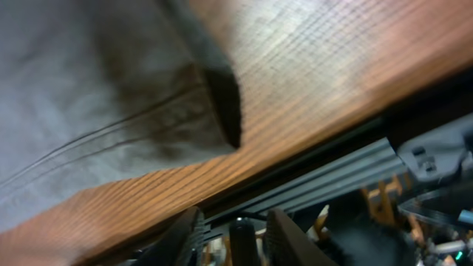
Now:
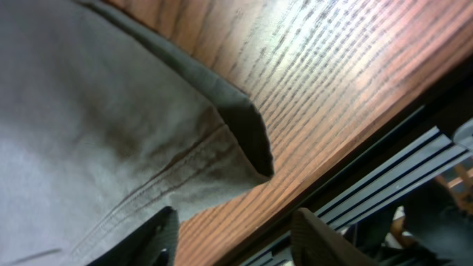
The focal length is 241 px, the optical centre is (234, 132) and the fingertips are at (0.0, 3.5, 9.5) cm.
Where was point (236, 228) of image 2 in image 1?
[181, 197]
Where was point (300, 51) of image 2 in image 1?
[293, 32]
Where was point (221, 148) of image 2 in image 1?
[194, 110]
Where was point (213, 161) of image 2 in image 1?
[183, 121]
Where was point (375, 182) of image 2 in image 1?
[321, 177]
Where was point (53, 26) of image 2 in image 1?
out of view
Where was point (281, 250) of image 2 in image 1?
[221, 224]
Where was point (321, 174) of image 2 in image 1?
[276, 160]
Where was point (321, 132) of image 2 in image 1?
[289, 120]
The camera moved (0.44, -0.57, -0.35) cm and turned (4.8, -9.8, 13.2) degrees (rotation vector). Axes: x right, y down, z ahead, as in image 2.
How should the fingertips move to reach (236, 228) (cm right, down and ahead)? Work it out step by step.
Match in image 1: (181, 197)
Lens distortion: small
Corrected for the turn = (181, 197) rotated by (-4.8, 9.8, -13.2) degrees = (240, 224)
Disparity in x = 240 - 236 = 4 px, too small to triangulate
Depth: about 21.8 cm
Right of the camera = (x - centre x) * depth / focal length = (236 - 234) * 21.8 / 241 = 0.2 cm
Down from the camera = (y - centre y) * depth / focal length = (228 - 132) * 21.8 / 241 = 8.7 cm
From the fingertips = (right, down, depth) - fingertips = (0.2, 8.7, 21.8) - (0.0, 3.5, 9.5) = (0.2, 5.2, 12.3) cm
Would the fingertips close on that exact spot? no
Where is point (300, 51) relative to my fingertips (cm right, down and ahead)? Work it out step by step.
Match in image 1: (293, 32)
Lens distortion: small
Corrected for the turn = (293, 32) rotated by (-4.8, 9.8, -13.2) degrees = (313, 35)
Disparity in y = 35 - 51 = -16 px
Pixels from centre = 35 - 132 = -97 px
Depth = (focal length * move down - pixels from centre * move ahead) / disparity = (241 * (-0.57) - (-97) * (-0.35)) / (-16) = (-137.37 - 33.95) / (-16) = -171.32 / (-16) = 10.7 cm
Right of the camera = (x - centre x) * depth / focal length = (300 - 234) * 10.7 / 241 = 2.9 cm
Down from the camera = (y - centre y) * depth / focal length = (51 - 132) * 10.7 / 241 = -3.6 cm
From the fingertips = (right, down, depth) - fingertips = (2.9, -3.6, 10.7) - (0.0, 3.5, 9.5) = (2.9, -7.1, 1.2) cm
Would the fingertips close on that exact spot? no
